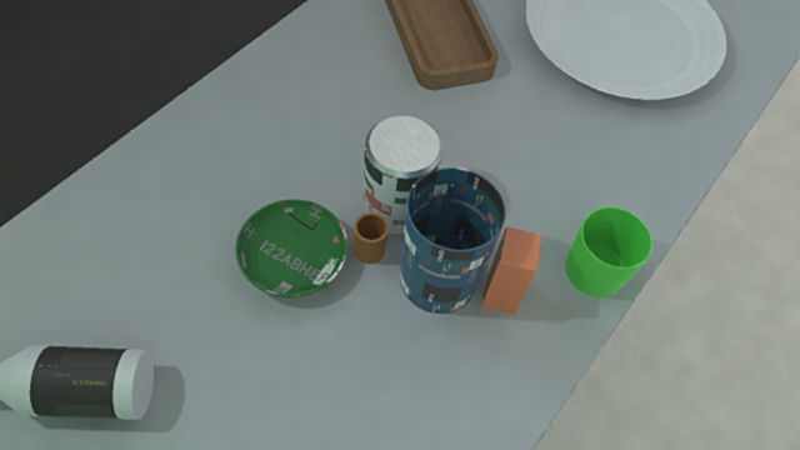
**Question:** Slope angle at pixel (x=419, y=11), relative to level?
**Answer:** 0°.

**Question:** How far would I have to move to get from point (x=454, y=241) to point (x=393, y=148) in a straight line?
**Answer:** 12 cm.

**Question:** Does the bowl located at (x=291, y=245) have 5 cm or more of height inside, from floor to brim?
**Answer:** No.

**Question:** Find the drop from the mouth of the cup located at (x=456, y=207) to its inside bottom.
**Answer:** 13 cm.

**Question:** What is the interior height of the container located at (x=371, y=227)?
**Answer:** 4 cm.

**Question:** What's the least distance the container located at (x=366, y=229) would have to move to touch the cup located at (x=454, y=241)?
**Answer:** 2 cm.

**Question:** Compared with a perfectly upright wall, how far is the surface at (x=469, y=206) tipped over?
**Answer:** 1°.

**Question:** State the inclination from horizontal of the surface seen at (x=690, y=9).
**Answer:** 25°.

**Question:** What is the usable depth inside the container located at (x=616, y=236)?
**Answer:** 6 cm.

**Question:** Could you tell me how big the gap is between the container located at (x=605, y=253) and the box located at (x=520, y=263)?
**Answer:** 5 cm.

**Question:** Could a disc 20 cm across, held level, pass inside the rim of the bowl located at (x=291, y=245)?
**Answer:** No.

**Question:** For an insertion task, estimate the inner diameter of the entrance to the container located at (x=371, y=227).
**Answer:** 3 cm.

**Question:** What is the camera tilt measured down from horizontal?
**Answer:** 58°.

